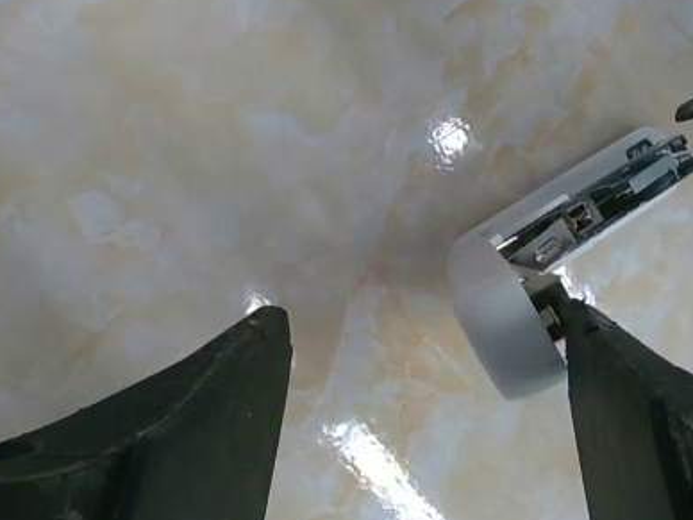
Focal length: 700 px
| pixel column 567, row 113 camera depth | 272 millimetres |
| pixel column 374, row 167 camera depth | 256 millimetres |
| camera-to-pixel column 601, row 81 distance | 275 millimetres |
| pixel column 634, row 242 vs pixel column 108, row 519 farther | pixel column 634, row 242 |
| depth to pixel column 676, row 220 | 279 millimetres |
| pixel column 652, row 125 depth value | 278 millimetres |
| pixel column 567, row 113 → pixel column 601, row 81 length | 22 millimetres |
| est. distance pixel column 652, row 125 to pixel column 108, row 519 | 269 millimetres |
